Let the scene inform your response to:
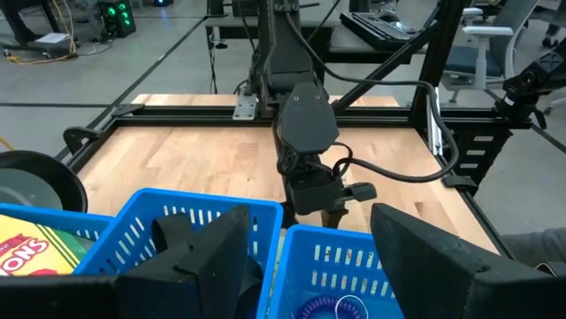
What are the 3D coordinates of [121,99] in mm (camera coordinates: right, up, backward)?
(-1523, 581, -2646)

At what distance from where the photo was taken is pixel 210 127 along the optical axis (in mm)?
683

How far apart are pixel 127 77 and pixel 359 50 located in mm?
2869

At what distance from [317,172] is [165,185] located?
1.017 ft

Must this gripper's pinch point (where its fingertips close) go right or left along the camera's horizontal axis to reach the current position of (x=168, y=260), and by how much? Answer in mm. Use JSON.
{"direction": "left", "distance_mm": 36}

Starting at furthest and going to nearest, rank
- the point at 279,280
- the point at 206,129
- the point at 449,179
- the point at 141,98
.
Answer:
1. the point at 141,98
2. the point at 206,129
3. the point at 449,179
4. the point at 279,280

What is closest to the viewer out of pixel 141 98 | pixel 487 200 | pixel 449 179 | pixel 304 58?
pixel 304 58

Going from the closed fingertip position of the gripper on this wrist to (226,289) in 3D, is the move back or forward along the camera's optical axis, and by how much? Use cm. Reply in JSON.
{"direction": "back", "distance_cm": 3.2}

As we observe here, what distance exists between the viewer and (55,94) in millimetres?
2709

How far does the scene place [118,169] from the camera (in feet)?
1.822

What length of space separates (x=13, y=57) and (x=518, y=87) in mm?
4754

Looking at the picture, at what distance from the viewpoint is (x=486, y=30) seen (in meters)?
1.641

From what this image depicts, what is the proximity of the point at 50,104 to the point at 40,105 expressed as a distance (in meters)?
0.079

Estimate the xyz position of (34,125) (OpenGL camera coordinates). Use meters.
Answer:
(-2.027, 0.297, -2.285)

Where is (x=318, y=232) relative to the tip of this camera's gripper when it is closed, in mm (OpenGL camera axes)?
(12, -27, -78)

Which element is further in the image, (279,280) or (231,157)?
(231,157)

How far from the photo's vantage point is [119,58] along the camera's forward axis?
136.54 inches

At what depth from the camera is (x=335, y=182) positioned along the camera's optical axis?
0.356 m

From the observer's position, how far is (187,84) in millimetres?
2892

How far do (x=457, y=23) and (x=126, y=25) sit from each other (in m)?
4.792

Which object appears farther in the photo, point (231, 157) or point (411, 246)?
point (231, 157)

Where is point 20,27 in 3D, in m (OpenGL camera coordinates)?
(-3.110, 1.587, -3.344)

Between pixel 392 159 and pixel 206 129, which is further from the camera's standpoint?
pixel 206 129

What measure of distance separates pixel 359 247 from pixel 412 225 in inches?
4.25

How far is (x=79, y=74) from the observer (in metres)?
3.072

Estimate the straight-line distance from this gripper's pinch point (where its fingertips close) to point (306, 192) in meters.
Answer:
0.234

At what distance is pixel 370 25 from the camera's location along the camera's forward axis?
3.478 feet
